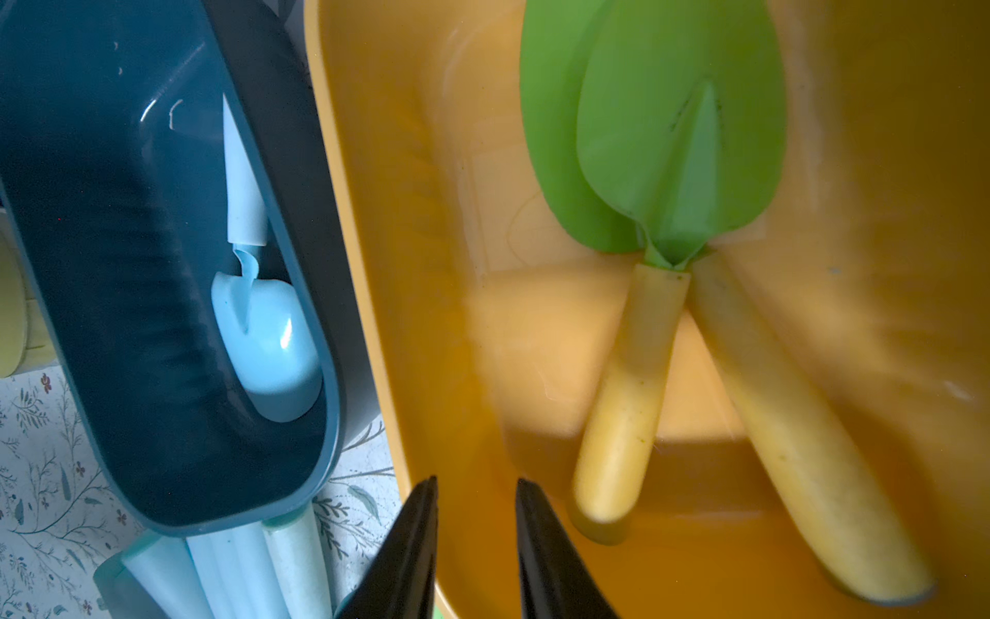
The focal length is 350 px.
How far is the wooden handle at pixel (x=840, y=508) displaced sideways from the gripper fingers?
10.1 centimeters to the right.
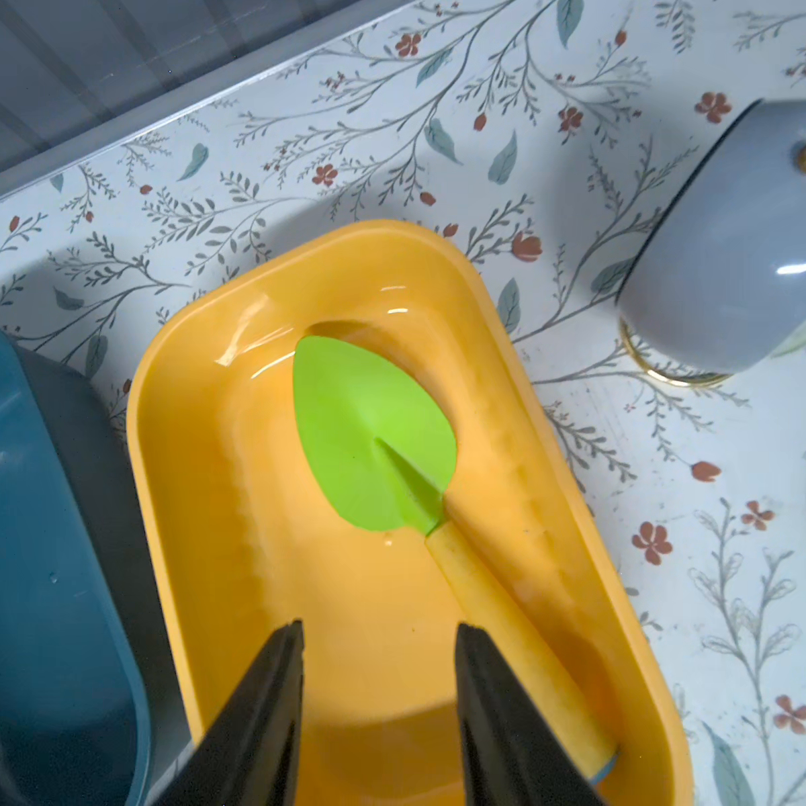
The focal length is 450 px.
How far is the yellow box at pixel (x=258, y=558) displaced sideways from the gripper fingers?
6.7 centimeters to the left.
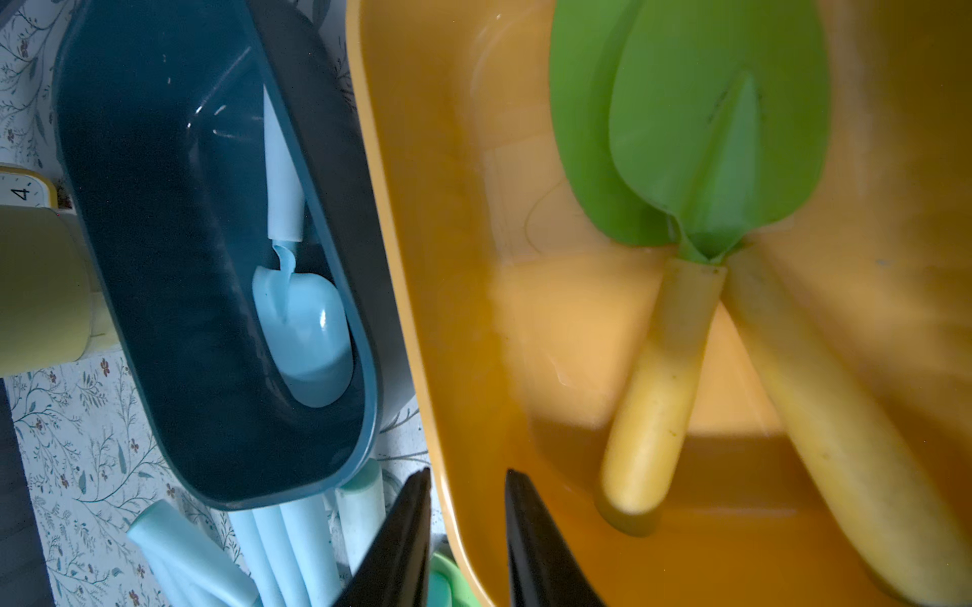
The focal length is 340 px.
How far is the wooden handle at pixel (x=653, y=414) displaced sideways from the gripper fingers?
6.3 centimeters to the right.
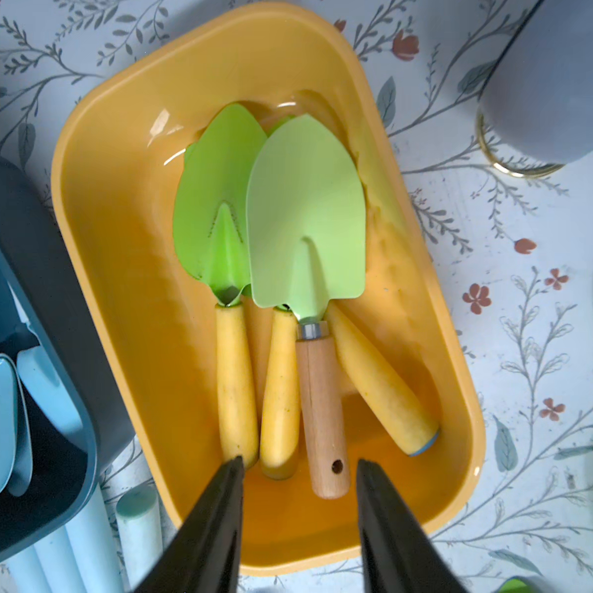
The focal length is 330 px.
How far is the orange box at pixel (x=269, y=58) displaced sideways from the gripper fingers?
1.9 centimeters to the left.
